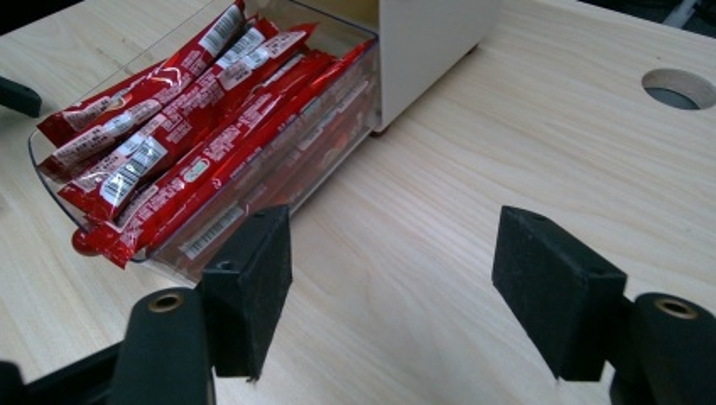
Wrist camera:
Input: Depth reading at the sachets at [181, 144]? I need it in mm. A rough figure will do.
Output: around 175 mm
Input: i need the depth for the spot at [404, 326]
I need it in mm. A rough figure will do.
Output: around 187 mm
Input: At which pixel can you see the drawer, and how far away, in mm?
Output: [333, 140], 210 mm
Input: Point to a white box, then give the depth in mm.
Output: [428, 51], 235 mm
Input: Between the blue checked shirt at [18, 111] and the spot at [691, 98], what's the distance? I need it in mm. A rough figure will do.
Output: I can't answer that: there isn't a blue checked shirt in the photo.
